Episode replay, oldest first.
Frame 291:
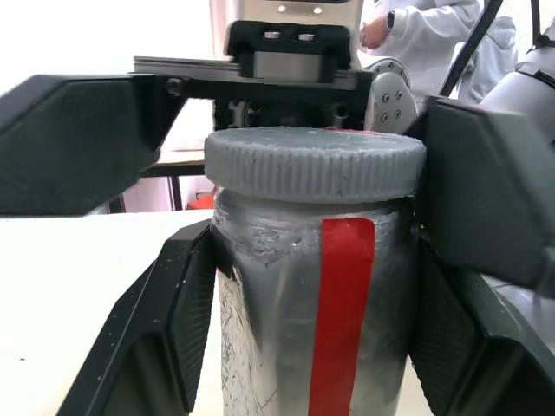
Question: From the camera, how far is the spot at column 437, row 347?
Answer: 2.8 inches

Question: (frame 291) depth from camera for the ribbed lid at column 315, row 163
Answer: 2.4 inches

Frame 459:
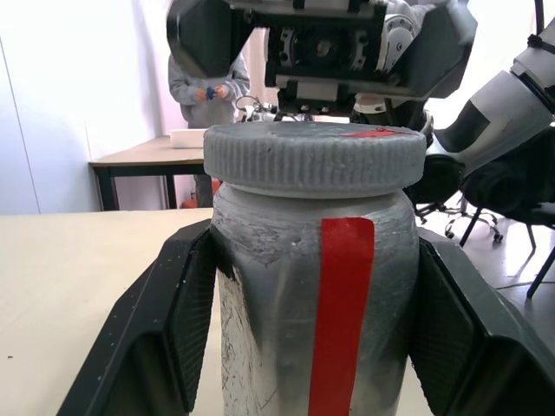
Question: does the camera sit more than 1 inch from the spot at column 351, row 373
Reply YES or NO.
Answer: YES

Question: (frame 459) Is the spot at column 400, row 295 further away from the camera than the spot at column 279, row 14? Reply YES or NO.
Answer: NO

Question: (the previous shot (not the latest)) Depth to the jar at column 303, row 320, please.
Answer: 2.7 inches

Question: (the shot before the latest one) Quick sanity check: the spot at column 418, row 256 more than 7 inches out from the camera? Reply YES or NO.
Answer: NO

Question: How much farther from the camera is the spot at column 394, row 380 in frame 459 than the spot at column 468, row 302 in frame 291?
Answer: 0.8 inches

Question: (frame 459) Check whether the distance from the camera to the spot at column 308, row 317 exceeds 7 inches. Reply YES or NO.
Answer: NO

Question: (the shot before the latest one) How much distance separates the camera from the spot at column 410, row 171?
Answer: 2.6 inches

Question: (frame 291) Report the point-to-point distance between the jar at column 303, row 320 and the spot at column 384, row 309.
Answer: 0.7 inches

